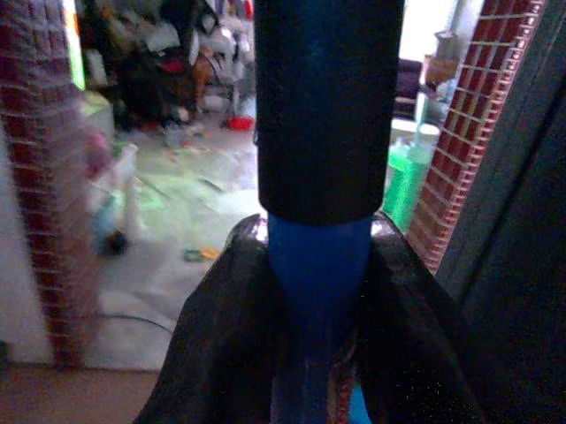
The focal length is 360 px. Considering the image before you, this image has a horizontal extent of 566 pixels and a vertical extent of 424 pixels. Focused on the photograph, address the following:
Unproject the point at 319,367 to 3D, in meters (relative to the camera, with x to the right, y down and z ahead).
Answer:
(0.008, 0.035, 0.077)

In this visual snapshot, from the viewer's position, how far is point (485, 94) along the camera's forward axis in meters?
0.746

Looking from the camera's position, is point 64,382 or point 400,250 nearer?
point 400,250

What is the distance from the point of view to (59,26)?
2.386 ft

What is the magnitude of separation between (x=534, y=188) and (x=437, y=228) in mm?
213

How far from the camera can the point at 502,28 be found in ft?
2.375

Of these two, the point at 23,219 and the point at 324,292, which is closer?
the point at 324,292

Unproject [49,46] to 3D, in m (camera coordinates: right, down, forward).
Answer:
(-0.449, -0.305, 0.693)

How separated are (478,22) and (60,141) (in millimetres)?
951

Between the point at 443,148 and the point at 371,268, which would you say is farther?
the point at 443,148

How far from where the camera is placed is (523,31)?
67.1cm

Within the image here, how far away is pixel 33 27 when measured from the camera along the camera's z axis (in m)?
0.639

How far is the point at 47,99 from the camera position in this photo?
2.293ft

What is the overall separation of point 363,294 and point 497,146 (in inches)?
32.51

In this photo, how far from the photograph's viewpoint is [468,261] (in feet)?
2.917

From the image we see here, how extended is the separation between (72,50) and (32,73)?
18.2 centimetres

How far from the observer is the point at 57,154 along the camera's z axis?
2.466 ft

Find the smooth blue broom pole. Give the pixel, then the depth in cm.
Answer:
(317, 264), 6.4 cm
